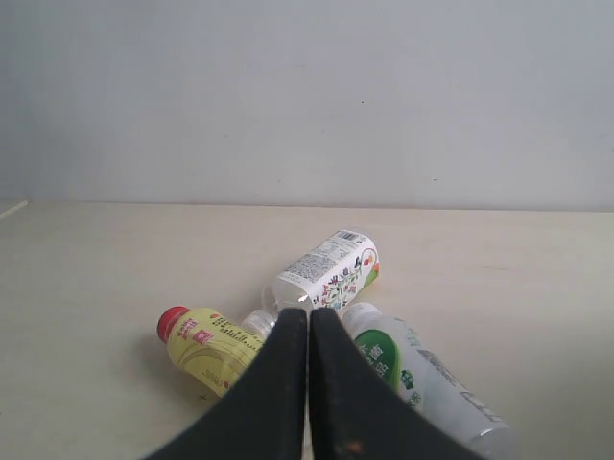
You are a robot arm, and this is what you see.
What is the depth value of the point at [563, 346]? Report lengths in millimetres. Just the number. 435
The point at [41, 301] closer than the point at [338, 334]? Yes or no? no
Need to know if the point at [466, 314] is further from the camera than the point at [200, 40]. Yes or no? no
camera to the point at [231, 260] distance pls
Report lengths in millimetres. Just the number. 664
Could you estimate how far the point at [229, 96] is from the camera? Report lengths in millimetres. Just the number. 728
